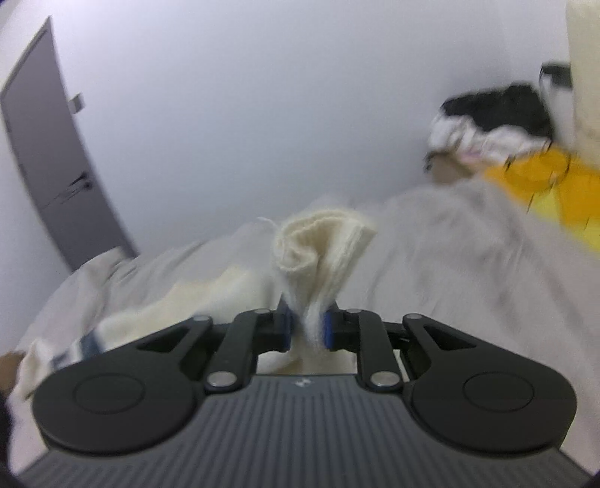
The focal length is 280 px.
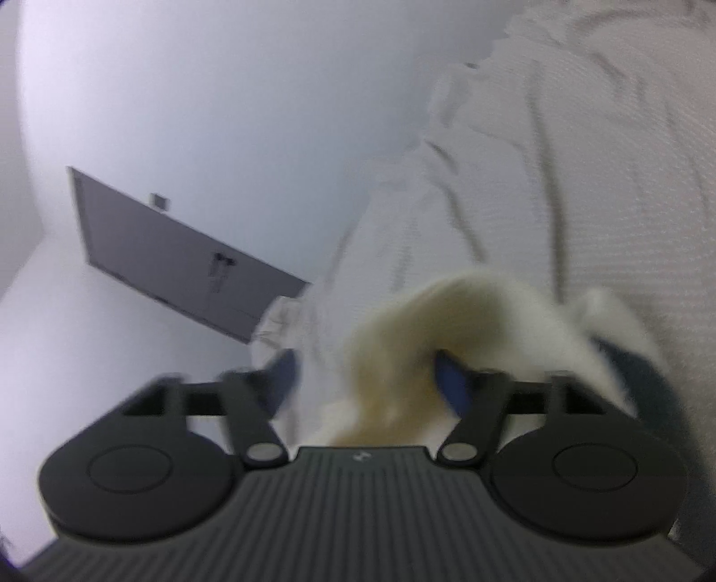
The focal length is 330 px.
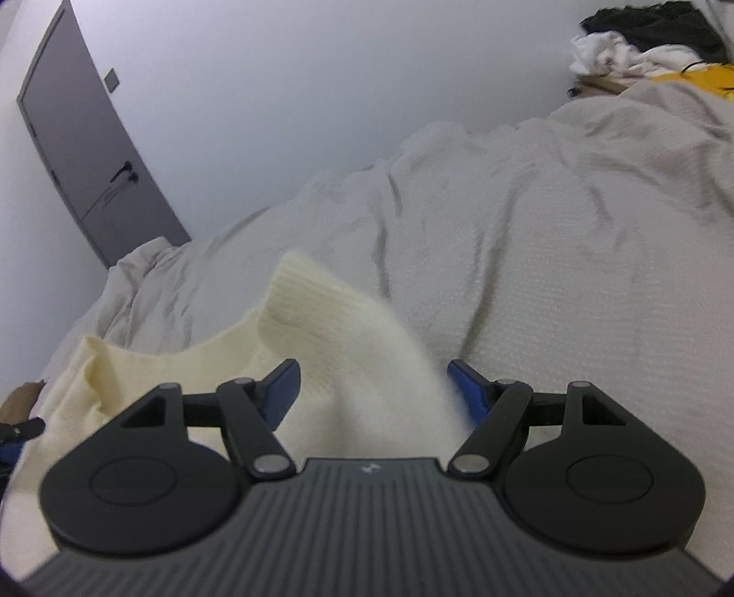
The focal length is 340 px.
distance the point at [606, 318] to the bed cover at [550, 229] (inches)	4.2
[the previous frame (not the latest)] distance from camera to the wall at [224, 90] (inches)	33.8
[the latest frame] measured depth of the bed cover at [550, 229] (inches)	10.1
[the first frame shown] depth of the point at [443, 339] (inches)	3.0
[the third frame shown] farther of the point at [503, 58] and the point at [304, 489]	point at [503, 58]
